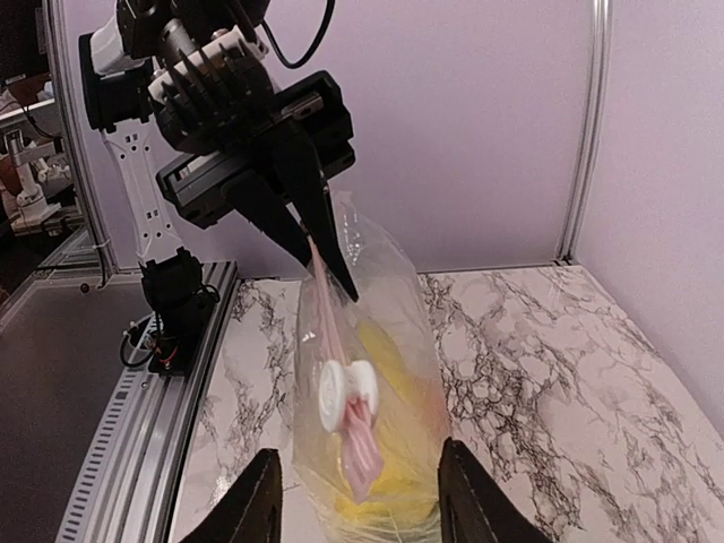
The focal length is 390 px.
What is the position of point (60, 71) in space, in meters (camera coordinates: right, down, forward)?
(-0.561, -0.378, 0.536)

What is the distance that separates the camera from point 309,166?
0.564 feet

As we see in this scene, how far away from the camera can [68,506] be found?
0.311 m

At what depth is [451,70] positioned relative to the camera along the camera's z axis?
0.618 meters

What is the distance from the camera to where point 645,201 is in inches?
21.51

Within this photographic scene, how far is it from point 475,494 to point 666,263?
2.170 feet

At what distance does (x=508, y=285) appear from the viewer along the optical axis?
2.248 ft

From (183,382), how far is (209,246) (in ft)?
1.153

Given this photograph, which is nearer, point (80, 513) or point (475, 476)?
point (475, 476)

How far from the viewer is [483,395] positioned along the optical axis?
0.471m

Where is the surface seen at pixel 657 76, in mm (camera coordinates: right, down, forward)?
(513, -323, 460)

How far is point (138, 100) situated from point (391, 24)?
42.5 cm

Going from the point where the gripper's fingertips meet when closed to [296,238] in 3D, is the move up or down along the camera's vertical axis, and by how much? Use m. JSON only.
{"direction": "up", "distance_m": 0.066}

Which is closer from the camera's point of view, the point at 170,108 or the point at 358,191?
the point at 170,108

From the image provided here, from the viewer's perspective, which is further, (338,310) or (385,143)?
(385,143)

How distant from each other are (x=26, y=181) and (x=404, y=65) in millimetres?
1247

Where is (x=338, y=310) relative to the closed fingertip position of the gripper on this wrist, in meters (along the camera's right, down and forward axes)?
(-0.007, -0.033, 0.079)

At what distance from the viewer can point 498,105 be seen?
0.653 m

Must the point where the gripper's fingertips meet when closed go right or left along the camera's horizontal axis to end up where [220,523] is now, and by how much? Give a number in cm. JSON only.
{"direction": "left", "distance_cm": 2.6}

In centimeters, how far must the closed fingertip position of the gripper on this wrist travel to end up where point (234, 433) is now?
39.4

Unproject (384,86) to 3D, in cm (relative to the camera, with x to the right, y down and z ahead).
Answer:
(5.4, -31.6, 62.7)

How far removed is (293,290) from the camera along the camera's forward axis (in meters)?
0.692

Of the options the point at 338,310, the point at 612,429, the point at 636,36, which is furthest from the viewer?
the point at 636,36

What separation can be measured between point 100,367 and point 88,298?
234mm

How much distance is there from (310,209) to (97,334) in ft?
2.001

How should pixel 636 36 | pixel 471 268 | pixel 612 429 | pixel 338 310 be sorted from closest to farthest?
pixel 338 310
pixel 612 429
pixel 636 36
pixel 471 268

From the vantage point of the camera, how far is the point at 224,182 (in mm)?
168
